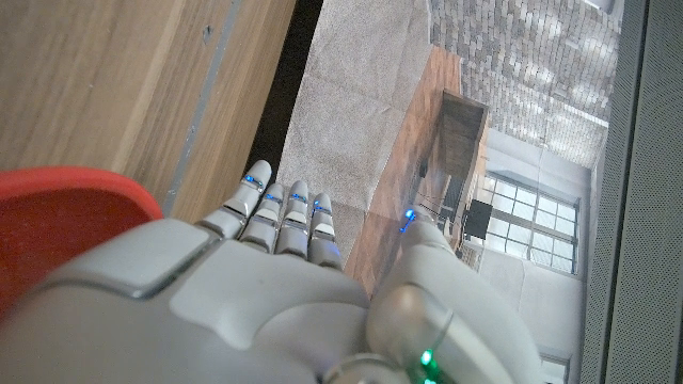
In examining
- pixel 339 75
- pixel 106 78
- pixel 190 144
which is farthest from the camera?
pixel 339 75

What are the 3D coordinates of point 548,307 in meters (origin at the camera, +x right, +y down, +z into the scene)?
(0.502, 0.242, 0.563)

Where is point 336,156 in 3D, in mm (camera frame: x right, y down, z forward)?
(0, -80, 491)

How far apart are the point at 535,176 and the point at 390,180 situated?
0.38m

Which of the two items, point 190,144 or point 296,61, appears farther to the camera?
point 296,61

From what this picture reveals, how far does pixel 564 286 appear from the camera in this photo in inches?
22.60

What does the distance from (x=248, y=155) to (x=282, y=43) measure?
233 millimetres

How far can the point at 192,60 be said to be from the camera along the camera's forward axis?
21.0 cm

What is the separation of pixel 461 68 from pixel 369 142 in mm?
286

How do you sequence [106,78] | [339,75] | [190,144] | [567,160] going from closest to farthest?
[106,78] → [190,144] → [339,75] → [567,160]

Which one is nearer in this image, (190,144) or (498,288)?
(190,144)

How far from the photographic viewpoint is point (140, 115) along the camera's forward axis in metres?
0.17

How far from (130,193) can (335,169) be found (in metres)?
0.40

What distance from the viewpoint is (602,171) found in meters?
0.61

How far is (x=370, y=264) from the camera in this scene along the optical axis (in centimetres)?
49.1

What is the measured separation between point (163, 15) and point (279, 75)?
0.36 m

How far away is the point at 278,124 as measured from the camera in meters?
0.49

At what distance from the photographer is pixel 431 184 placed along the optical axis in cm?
52.7

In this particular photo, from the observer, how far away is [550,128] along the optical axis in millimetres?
593

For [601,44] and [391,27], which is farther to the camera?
[601,44]

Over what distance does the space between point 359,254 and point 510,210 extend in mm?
381

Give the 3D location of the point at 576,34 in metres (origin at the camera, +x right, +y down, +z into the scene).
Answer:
(0.633, -0.398, 0.624)

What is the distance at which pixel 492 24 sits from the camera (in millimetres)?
580
